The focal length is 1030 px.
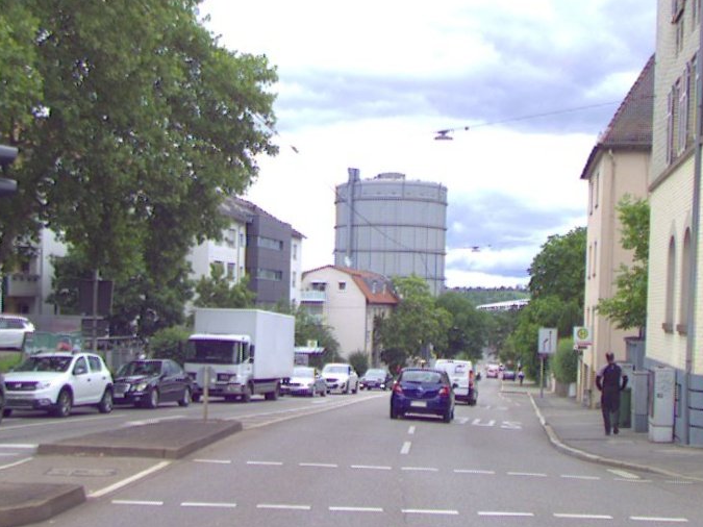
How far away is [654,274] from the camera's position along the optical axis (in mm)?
25860

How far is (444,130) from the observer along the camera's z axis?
27689 millimetres

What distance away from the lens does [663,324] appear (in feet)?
78.8

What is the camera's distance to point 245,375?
37.4 metres

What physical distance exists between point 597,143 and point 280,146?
47.7 feet

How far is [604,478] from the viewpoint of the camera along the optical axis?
13374mm

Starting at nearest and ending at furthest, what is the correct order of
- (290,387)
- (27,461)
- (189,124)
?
(27,461), (189,124), (290,387)

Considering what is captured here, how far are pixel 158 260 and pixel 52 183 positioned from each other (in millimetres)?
8395

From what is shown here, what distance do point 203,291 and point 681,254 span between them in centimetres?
5285

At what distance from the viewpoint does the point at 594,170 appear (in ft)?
165

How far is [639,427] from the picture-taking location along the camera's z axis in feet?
82.4

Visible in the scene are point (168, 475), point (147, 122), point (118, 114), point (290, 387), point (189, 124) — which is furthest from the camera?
point (290, 387)

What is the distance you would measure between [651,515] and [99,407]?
18515 mm

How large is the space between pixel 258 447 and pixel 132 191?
1815cm

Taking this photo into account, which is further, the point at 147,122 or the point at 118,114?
the point at 147,122

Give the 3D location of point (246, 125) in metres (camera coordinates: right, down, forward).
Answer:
(-3.45, -4.22, 33.21)

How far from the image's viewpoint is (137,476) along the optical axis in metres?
11.6

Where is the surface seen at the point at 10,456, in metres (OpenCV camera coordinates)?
(-4.49, 2.45, 13.15)

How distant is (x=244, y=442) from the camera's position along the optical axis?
654 inches

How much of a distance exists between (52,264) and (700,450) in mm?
47895

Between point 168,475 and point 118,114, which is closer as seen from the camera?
point 168,475

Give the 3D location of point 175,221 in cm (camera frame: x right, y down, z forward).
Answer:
(-568, -128, 3280)

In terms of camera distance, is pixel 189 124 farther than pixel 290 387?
No
